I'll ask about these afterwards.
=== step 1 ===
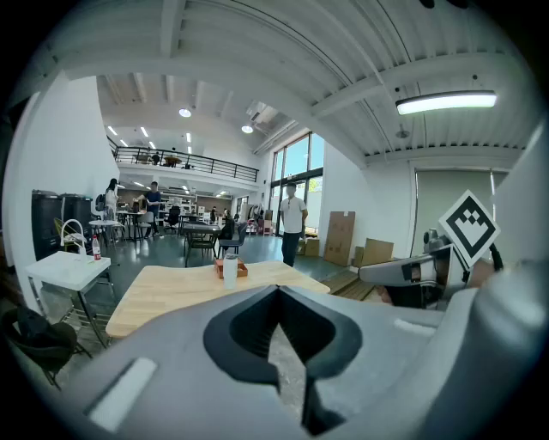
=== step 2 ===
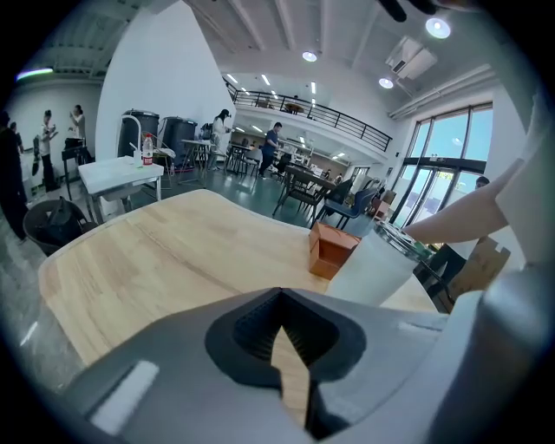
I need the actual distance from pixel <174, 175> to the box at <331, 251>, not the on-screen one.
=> 2.65 m
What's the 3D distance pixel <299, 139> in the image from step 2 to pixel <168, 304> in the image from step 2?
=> 6.95 m
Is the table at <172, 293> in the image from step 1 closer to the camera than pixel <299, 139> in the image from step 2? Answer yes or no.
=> Yes
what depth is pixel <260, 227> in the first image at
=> 5.95 m
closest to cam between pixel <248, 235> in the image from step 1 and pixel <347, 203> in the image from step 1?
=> Pixel <347, 203> in the image from step 1
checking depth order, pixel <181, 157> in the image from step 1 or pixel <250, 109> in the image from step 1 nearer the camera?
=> Pixel <250, 109> in the image from step 1
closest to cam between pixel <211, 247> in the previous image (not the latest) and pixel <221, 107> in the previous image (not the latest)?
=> Pixel <211, 247> in the previous image (not the latest)
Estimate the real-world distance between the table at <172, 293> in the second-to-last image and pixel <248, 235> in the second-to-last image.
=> 4.81 m
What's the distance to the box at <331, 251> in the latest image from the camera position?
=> 0.45 m
